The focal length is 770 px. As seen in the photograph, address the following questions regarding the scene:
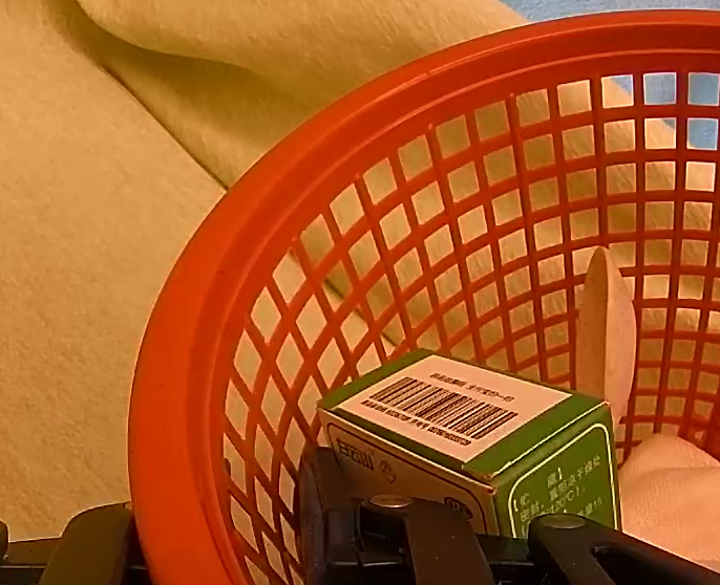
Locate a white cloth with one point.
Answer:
(696, 488)

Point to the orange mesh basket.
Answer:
[202,374]

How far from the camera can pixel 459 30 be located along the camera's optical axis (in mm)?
376

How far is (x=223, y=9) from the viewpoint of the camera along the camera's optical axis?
0.431 meters

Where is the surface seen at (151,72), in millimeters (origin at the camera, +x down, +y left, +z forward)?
(-142, 132, 450)

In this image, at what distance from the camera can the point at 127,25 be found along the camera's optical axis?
444 millimetres

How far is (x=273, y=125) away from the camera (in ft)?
1.433

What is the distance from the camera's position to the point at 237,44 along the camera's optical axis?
42.8 cm

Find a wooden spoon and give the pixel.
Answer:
[611, 320]

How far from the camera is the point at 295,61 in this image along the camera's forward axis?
41.8cm

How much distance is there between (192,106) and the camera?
1.420 ft

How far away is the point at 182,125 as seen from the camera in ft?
1.378

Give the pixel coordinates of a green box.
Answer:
[474,436]
